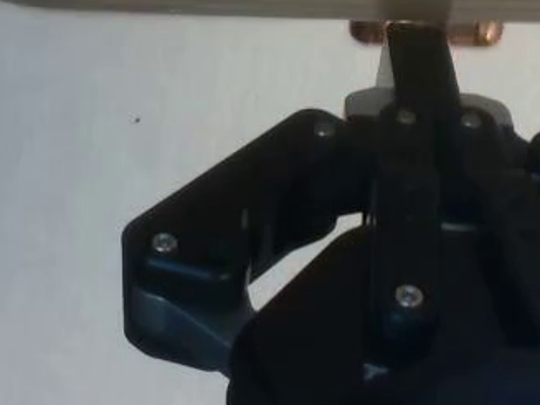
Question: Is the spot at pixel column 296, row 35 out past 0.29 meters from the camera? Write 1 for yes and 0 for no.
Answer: 1

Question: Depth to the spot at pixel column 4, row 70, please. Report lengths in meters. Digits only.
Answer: 0.482

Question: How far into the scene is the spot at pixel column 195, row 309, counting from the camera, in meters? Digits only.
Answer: 0.156

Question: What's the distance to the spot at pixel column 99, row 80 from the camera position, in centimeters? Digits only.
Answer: 48.6

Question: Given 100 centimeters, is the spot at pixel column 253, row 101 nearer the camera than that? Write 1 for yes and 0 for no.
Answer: 1

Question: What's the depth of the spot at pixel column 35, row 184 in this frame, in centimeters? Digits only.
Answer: 51.9

